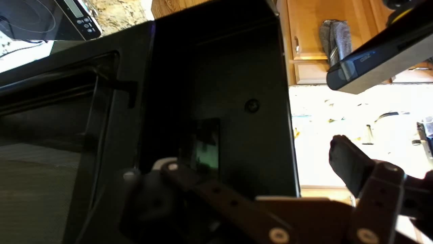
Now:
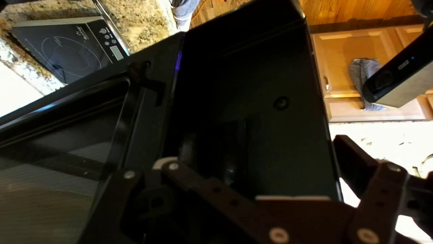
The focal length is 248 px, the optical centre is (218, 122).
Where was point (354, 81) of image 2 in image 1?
[322, 43]
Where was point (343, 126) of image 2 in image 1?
[310, 88]
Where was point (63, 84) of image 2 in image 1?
[11, 40]
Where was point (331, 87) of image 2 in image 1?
[301, 49]
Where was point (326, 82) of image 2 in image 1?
[297, 44]
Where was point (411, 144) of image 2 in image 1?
[368, 105]
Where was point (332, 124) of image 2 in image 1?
[299, 86]
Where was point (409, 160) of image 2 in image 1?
[364, 119]
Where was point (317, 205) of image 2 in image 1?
on the gripper
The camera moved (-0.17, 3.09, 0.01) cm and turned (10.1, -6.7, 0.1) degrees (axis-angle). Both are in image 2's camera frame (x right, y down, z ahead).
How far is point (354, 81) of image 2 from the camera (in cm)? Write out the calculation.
Match in image 1: (322, 43)
Lens distortion: small
Without the rotation = (322, 43) rotated by (-10.1, 6.7, -0.1) degrees = (353, 86)
Parallax in y = 86 − 81 = 5 px, too small to triangulate
Estimated depth ≈ 154.1 cm
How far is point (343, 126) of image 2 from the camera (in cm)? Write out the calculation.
Match in image 1: (310, 88)
Lens distortion: small
Without the rotation = (310, 88) rotated by (-10.1, 6.7, -0.1) degrees = (344, 131)
Parallax in y = 131 − 126 = 5 px, too small to triangulate
Estimated depth ≈ 142.5 cm
